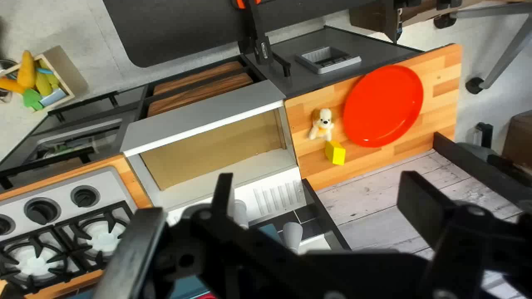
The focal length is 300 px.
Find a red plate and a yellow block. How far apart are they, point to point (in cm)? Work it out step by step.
Red plate: at (382, 106), depth ~ 64.3 cm
Yellow block: at (335, 152), depth ~ 64.3 cm
Offset across the image ~ 13.9 cm
Depth offset = 64.3 - 64.3 = 0.0 cm
Straight-line distance = sqrt(offset across the image**2 + depth offset**2) = sqrt(13.9**2 + 0.0**2) = 13.9 cm
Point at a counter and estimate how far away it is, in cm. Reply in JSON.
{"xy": [440, 99], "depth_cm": 68.0}
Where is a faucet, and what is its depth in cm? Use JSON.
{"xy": [292, 236], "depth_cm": 56.4}
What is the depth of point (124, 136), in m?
0.665
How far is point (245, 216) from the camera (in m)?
0.665
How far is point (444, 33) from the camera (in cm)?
122.2
